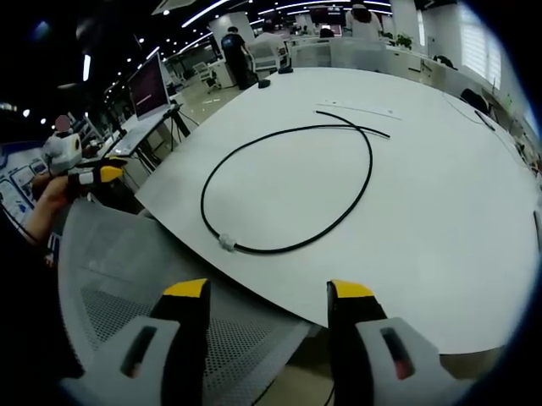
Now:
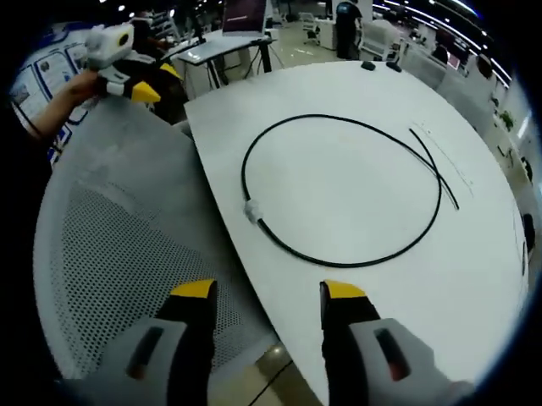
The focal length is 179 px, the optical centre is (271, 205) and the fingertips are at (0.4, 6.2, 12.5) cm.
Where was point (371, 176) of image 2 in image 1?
[304, 164]
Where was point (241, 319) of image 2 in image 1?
[270, 327]
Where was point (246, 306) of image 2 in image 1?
[266, 315]
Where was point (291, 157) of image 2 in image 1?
[237, 187]
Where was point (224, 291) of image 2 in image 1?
[240, 315]
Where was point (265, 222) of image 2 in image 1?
[240, 244]
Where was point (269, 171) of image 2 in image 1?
[225, 207]
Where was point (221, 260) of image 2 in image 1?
[223, 295]
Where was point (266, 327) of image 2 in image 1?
[292, 320]
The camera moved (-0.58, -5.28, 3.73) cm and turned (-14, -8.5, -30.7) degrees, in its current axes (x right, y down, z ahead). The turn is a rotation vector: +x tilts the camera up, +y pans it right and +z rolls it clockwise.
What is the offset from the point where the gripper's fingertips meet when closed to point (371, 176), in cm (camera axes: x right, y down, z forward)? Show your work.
Match in image 1: (304, 164)
Lens distortion: too large to triangulate
Estimated depth: about 28.3 cm
Right of the camera: about 17.9 cm
Down from the camera: about -5.2 cm
Offset = (right, down, depth) - fingertips = (17.9, -5.2, 28.3) - (0.4, 6.2, 12.5) = (17.5, -11.4, 15.8) cm
Between the fingers? no
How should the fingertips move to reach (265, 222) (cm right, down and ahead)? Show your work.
Match in image 1: (240, 244)
Lens distortion: small
Without the rotation = (240, 244) rotated by (14, 8.5, 30.7) degrees = (262, 188)
Disparity in y = 188 - 222 = -34 px
Pixels from centre = 188 - 205 = -17 px
Depth = (focal length * move down - pixels from centre * move ahead) / disparity = (179 * (-5.28) - (-17) * 3.73) / (-34) = (-945.12 - (-63.41)) / (-34) = -881.71 / (-34) = 25.9 cm
Right of the camera = (x - centre x) * depth / focal length = (265 - 271) * 25.9 / 179 = -0.9 cm
Down from the camera = (y - centre y) * depth / focal length = (222 - 205) * 25.9 / 179 = 2.5 cm
Offset = (right, down, depth) - fingertips = (-0.9, 2.5, 25.9) - (0.4, 6.2, 12.5) = (-1.3, -3.7, 13.4) cm
Between the fingers? no
